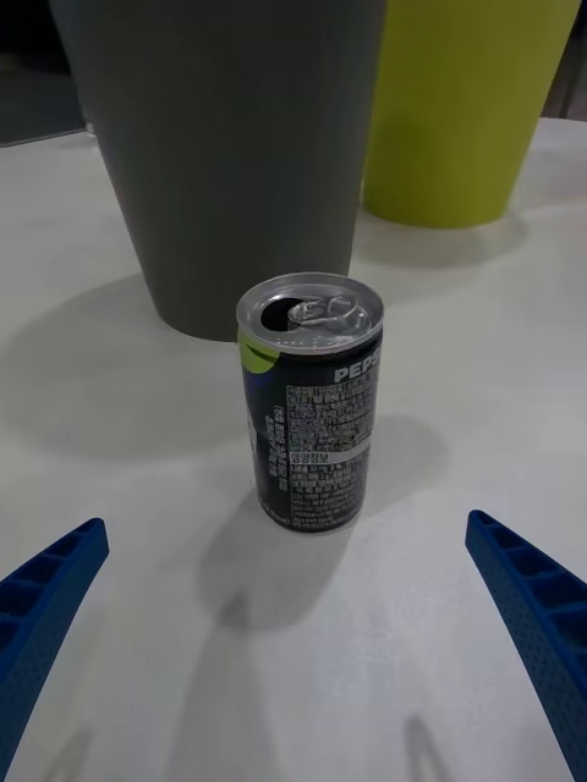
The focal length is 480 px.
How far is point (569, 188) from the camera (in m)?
0.560
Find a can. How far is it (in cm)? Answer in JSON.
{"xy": [311, 403], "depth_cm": 16.8}
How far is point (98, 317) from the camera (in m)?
0.374
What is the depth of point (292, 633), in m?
0.187
